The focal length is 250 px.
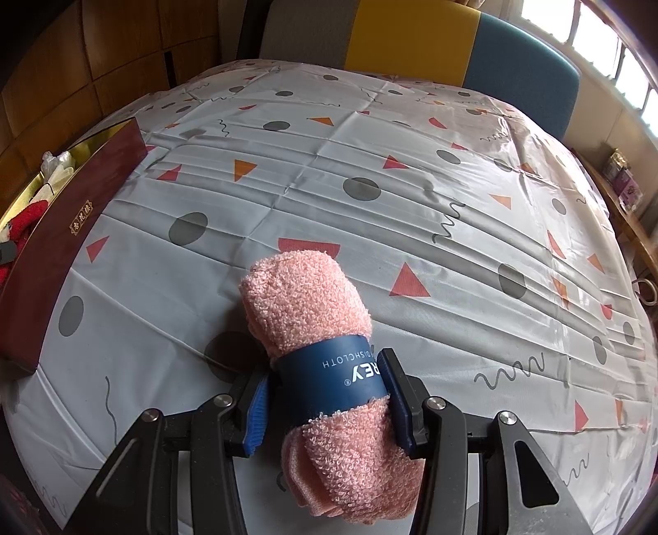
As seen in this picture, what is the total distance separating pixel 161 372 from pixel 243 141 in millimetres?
224

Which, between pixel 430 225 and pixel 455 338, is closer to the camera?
pixel 455 338

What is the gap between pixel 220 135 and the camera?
0.227 meters

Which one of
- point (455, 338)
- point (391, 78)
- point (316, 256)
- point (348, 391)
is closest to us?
point (348, 391)

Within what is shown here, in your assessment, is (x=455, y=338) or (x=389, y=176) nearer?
(x=455, y=338)

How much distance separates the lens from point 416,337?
0.130 metres

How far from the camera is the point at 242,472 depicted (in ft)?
0.286

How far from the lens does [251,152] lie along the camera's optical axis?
0.207 meters

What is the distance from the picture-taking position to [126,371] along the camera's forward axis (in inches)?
3.99

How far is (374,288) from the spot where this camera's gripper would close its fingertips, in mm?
46

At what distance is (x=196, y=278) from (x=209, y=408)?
0.088 m

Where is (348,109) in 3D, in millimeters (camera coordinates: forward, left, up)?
(311, -33, 266)

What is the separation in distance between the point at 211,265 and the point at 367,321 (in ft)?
0.324

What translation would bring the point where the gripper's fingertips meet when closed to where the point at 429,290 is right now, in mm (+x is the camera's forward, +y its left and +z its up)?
(16, -61, 34)

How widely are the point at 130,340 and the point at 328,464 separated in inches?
4.91

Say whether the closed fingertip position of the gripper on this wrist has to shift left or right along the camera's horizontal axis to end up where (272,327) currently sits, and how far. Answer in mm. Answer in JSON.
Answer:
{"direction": "left", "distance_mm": 22}

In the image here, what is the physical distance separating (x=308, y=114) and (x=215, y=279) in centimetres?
25.2

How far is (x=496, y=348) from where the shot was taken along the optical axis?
12.8 cm

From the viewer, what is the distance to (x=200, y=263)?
141 mm

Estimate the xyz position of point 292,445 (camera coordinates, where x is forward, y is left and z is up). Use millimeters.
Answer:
(74, 12, -54)

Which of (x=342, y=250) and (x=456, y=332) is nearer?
(x=456, y=332)

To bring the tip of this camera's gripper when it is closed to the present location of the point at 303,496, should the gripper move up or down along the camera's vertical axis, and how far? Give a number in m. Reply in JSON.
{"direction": "down", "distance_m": 0.035}

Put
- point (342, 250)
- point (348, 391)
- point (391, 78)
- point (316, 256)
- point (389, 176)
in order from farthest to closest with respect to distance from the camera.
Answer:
1. point (391, 78)
2. point (389, 176)
3. point (342, 250)
4. point (316, 256)
5. point (348, 391)

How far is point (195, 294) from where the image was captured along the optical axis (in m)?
0.131

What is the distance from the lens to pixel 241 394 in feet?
0.266

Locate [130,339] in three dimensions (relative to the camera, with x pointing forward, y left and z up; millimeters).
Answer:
(111, 113, -30)

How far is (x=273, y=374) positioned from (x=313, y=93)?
0.442m
